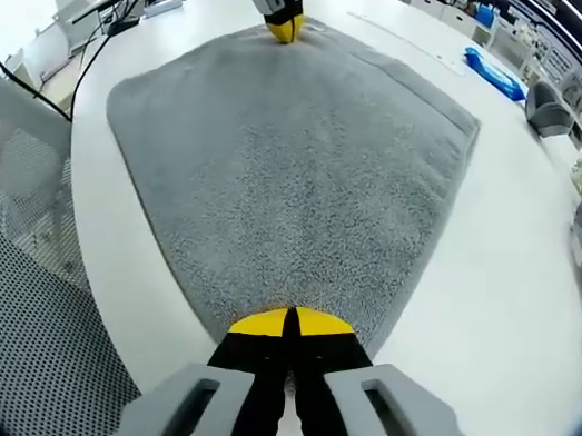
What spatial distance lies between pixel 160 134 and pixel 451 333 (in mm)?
277

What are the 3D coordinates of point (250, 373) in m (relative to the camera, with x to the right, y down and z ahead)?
(-0.012, 0.049, 0.061)

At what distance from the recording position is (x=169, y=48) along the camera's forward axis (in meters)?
0.258

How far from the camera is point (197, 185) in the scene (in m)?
0.155

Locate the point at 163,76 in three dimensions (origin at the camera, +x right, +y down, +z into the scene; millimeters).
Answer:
(-156, -171, 218)

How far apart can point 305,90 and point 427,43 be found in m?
0.403

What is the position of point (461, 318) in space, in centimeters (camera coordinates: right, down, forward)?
(12.1, 7.4, 12.4)

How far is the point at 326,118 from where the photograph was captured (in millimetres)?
190

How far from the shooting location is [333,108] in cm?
19.7

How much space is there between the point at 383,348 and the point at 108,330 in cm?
17.5

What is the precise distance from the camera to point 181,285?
5.00 inches

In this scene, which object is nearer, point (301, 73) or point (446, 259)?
point (446, 259)

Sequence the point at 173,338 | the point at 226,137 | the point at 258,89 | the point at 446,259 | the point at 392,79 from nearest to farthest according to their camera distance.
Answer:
the point at 173,338 < the point at 446,259 < the point at 226,137 < the point at 258,89 < the point at 392,79

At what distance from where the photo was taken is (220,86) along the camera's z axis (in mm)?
206

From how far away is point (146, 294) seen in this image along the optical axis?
122 millimetres

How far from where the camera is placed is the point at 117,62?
0.250 m

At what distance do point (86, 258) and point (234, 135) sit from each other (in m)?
0.155

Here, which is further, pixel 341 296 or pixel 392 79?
pixel 392 79

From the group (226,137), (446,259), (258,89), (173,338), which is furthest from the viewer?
(258,89)

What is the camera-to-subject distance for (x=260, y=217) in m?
0.148

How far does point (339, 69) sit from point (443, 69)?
0.756ft

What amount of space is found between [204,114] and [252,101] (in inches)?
1.78
